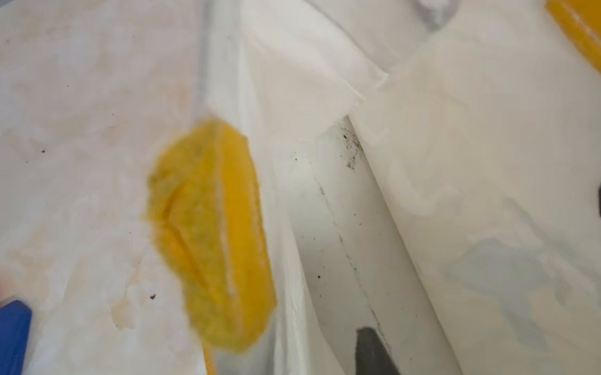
(1) depth of the surface at column 138, row 296
Report lengths in mm. No need to be exact.
Solution: Looks like 273 millimeters.
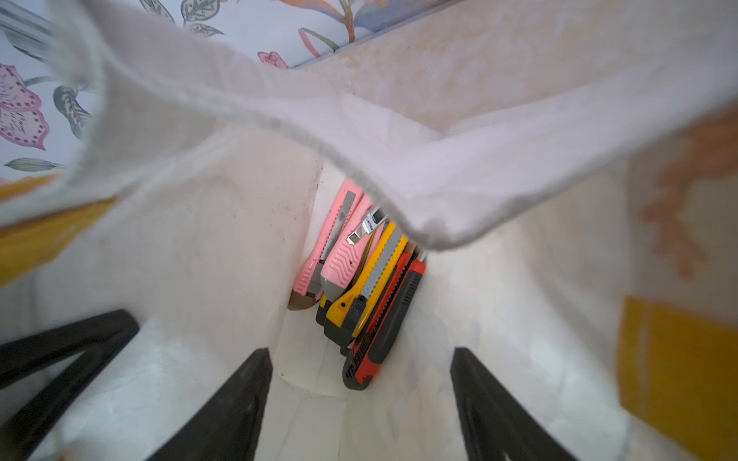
(2) depth of the yellow cutter seen at column 372, row 272
Report lengths in mm. No need to be exact.
Solution: Looks like 247 millimeters.
